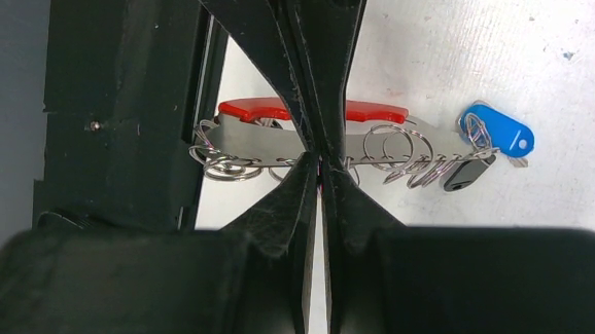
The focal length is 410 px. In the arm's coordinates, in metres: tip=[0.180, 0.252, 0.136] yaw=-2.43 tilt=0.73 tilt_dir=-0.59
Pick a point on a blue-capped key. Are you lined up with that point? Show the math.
Blue-capped key: pixel (511, 136)
Where the gripper would land if lowered vertically: (367, 108)
Error right in the picture ≈ 0.092 m
Error up in the picture ≈ -0.012 m
Picture right, in the arm's axes = (cos(yaw), sin(yaw)) = (cos(-2.43), sin(-2.43)) = (-0.757, -0.653)
Picture up, in the arm's axes = (-sin(yaw), cos(yaw)) = (0.653, -0.757)
Move = error right × picture right + error up × picture up = 0.092 × (-0.757, -0.653) + (-0.012) × (0.653, -0.757) = (-0.077, -0.051) m
Goal = tip + move = (0.180, 0.252) + (-0.077, -0.051) = (0.103, 0.201) m
Length of the move = √((-0.077)² + (-0.051)²) = 0.092 m
Lined up (within 0.02 m)? 0.092 ≥ 0.02, so no
